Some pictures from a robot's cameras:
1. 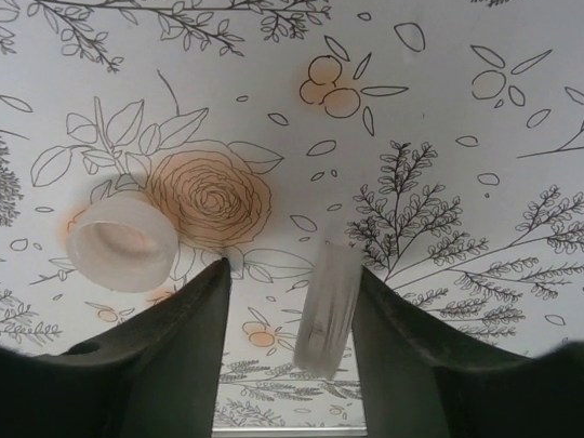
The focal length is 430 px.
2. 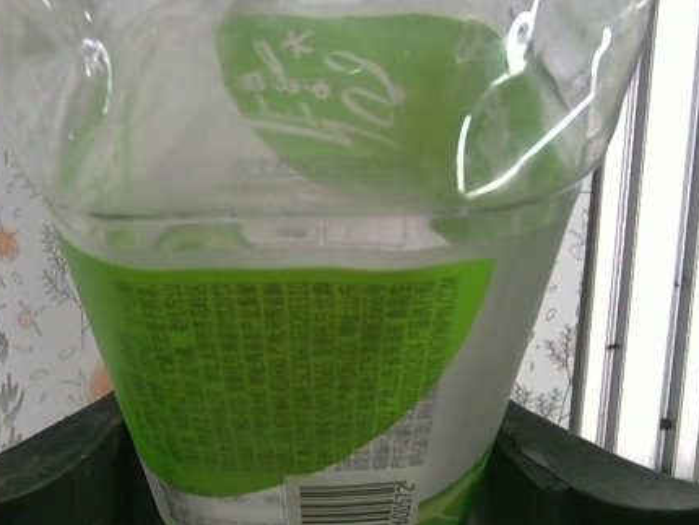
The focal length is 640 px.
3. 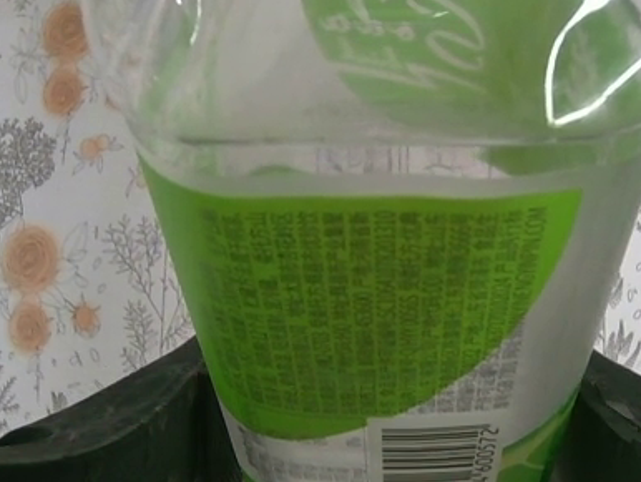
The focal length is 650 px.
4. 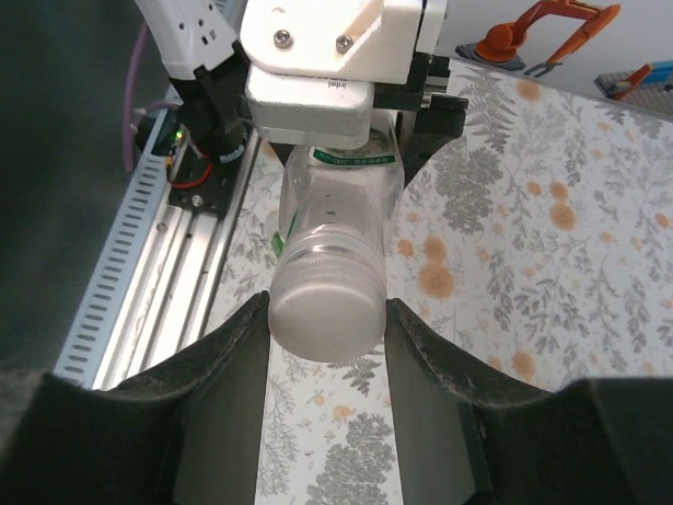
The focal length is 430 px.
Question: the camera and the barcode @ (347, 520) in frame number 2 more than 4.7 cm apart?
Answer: Yes.

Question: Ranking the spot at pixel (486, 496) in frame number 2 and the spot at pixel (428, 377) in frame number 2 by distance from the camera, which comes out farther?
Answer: The spot at pixel (486, 496) in frame number 2.

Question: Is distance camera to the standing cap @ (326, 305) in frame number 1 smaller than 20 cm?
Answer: Yes.

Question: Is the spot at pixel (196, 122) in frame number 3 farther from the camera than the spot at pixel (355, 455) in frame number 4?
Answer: No.

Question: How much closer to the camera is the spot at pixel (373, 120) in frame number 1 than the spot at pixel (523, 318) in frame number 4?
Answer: 42.6 cm.

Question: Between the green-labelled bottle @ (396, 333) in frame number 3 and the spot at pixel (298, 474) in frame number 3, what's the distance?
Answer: 3.3 cm.

